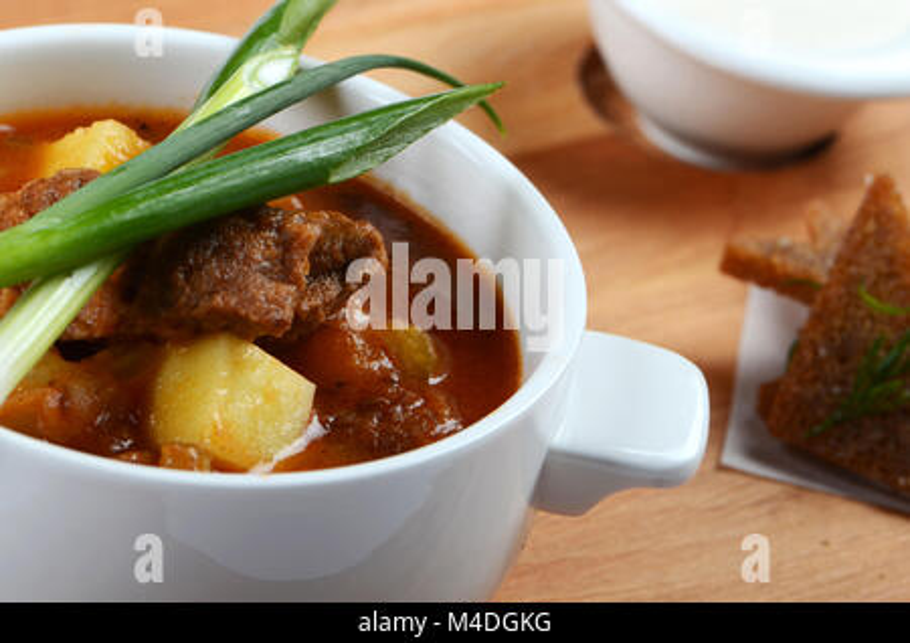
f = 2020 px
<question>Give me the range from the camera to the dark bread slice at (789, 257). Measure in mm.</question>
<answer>502</answer>
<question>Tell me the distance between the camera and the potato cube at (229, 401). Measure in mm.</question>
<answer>339</answer>
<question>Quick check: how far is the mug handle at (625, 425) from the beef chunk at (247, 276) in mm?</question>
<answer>72</answer>
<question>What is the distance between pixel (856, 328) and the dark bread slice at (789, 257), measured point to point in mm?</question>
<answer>33</answer>
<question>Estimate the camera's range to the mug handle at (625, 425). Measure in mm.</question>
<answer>355</answer>
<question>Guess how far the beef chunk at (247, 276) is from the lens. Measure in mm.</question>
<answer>335</answer>
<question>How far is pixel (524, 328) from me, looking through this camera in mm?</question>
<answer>374</answer>
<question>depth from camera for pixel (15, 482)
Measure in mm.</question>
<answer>315</answer>
